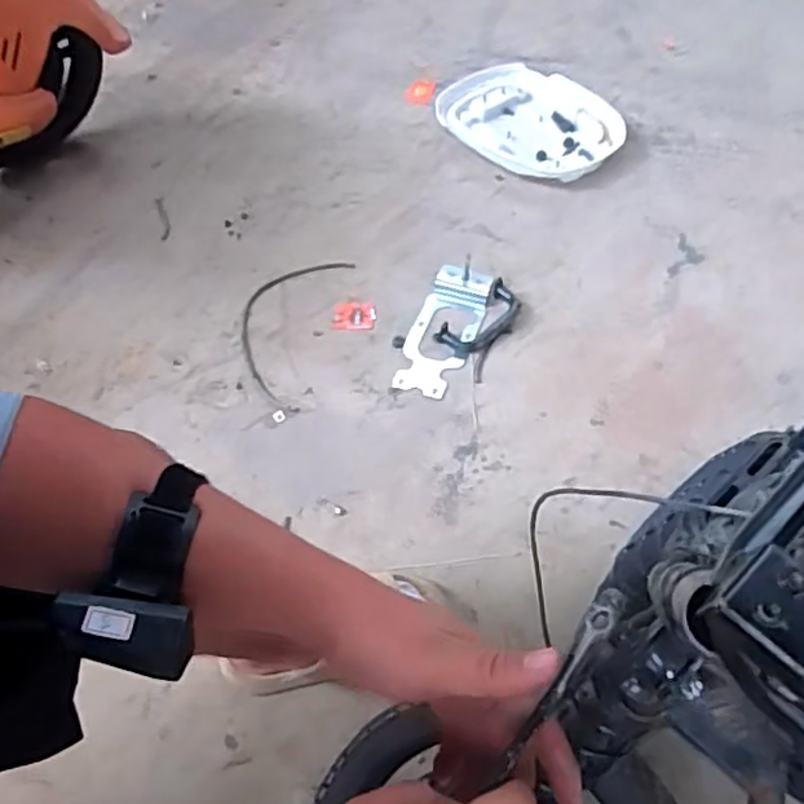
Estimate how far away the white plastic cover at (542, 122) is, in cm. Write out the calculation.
Edge pixels: (449, 84), (607, 162)
Real span ≈ 35.0 cm
Span in pixels = √((607 − 449)² + (162 − 84)²) = 176 px
Focal length ≈ 750 px
Depth = focal length × real span / span in pixels = 750 × 35.0 / 176 = 149.1 cm
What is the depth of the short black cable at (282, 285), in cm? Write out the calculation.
Edge pixels: (339, 260), (271, 408)
Real span ≈ 27.1 cm
Span in pixels = √((339 − 271)² + (408 − 260)²) = 163 px
Depth = focal length × real span / span in pixels = 750 × 27.1 / 163 = 124.7 cm
